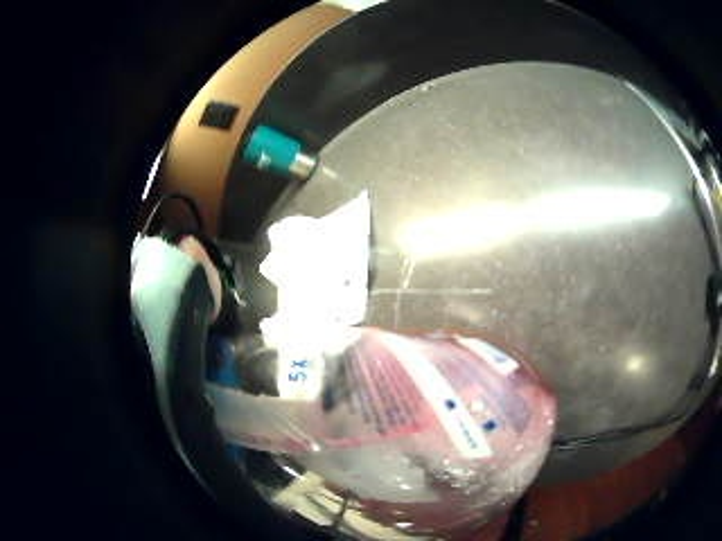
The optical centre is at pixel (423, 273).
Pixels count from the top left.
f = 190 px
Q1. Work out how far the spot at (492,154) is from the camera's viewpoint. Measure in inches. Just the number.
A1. 6.3

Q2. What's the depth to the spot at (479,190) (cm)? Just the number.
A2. 16.0

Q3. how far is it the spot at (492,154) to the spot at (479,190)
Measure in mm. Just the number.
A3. 50

